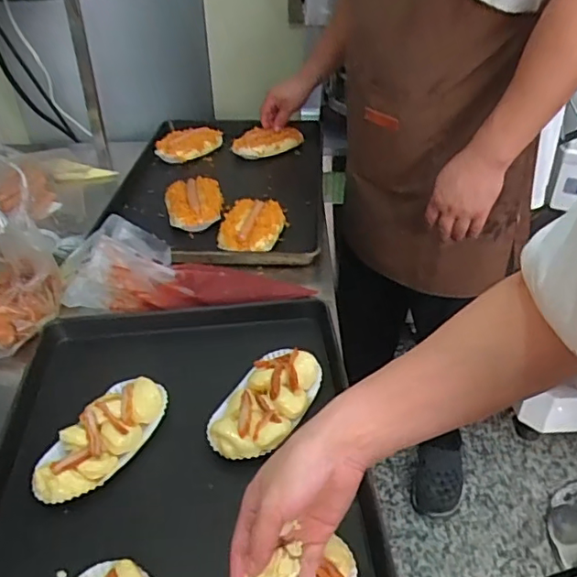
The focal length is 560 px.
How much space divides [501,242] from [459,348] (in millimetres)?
682

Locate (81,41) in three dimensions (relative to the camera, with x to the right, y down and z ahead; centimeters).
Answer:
(-58.8, -69.9, 158.1)

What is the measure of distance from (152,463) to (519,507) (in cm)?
120.2

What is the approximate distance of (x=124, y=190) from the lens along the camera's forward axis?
1.247 meters

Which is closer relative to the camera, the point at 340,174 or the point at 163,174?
the point at 163,174

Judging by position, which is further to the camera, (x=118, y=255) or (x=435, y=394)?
(x=118, y=255)

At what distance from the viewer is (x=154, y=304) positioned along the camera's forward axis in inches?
34.23

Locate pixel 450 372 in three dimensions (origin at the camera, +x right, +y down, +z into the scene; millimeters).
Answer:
(114, 59, 395)

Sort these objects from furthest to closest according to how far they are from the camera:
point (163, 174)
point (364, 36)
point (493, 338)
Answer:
point (163, 174)
point (364, 36)
point (493, 338)

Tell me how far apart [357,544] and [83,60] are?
1.583m

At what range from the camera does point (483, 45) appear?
84.4 cm

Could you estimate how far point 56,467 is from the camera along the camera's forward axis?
599mm

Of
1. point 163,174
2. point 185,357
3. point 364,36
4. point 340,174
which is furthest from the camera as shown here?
point 340,174

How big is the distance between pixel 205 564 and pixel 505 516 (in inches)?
45.66

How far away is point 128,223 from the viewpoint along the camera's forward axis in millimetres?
913

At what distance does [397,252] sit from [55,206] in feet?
2.457

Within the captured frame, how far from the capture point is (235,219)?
3.316ft

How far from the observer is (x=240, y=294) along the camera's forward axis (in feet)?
2.795

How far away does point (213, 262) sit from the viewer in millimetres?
967

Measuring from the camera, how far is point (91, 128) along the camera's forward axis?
5.937 ft

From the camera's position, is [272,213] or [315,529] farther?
[272,213]

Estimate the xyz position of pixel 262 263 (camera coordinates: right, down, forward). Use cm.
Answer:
(-4.5, -4.3, 95.8)

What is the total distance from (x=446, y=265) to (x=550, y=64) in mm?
394
